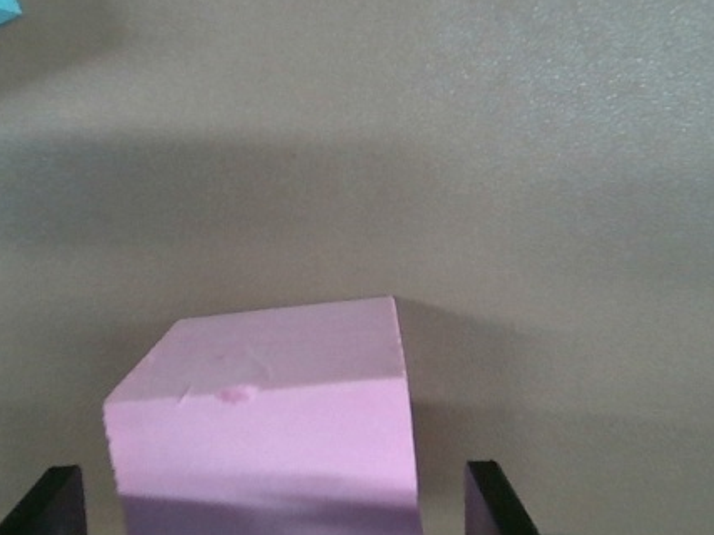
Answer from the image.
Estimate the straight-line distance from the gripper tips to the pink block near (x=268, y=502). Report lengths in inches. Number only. 1.7
